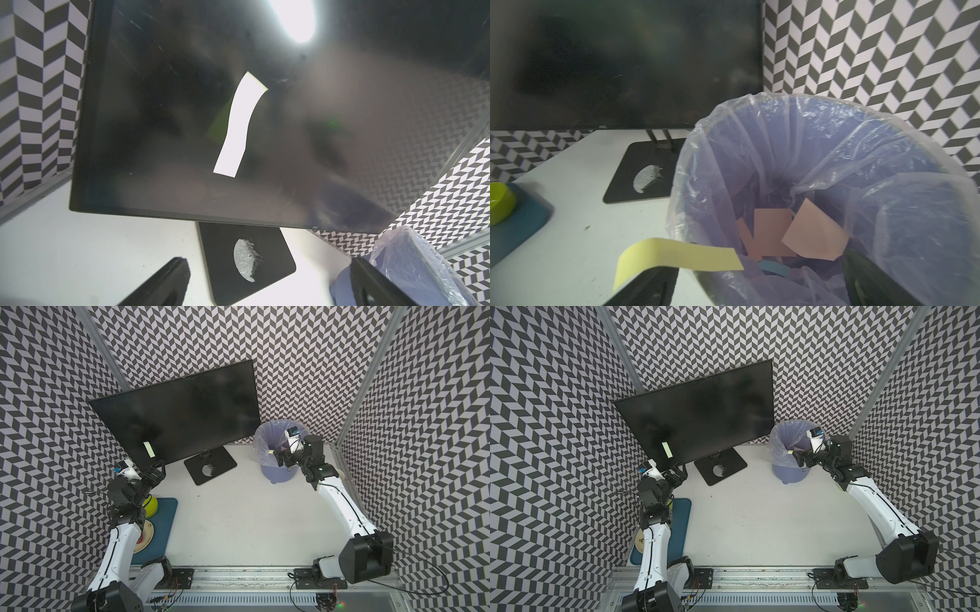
- What is the vertical displacement of the yellow strip at (675,254) from the gripper axis in the gripper frame? Give it in centimeters.
- 0.6 centimeters up
- Work out how far left or right the yellow strip at (675,254) is from the claw. Give it in centimeters.
- 4.1 centimeters left
